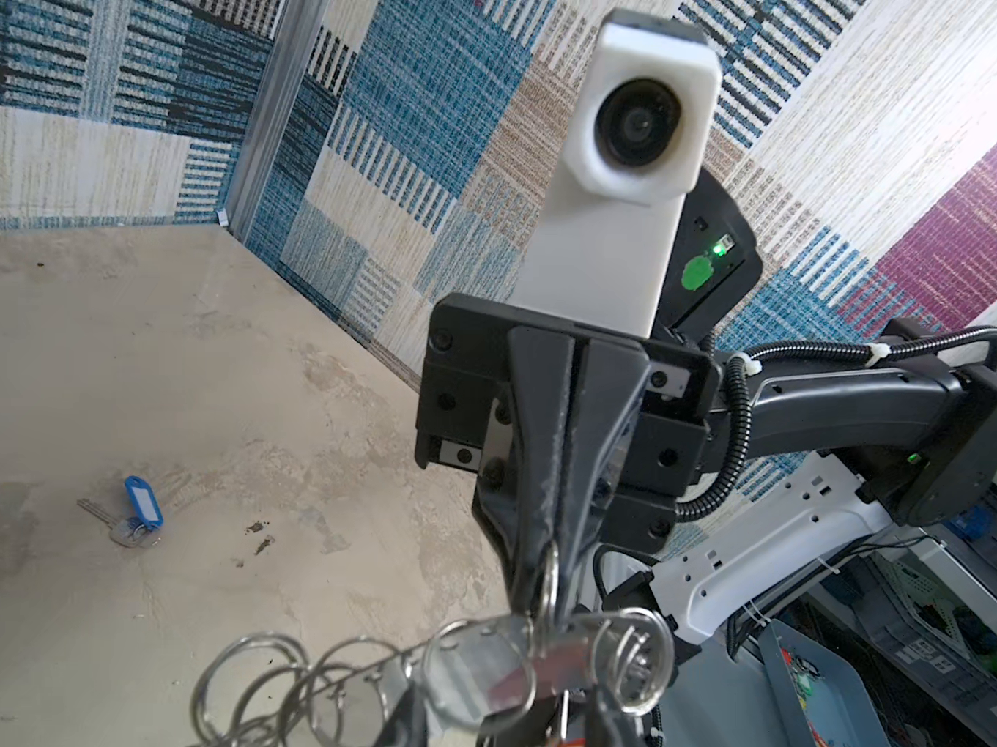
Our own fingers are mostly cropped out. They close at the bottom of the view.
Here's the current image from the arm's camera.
**Is the blue-tagged key @ (138, 507) located on the left relative to the gripper in this image? Yes or no?**
Yes.

**How much reach is still needed along the approach axis to get level with the blue-tagged key @ (138, 507)? Give it in inches.**
~10.3 inches.

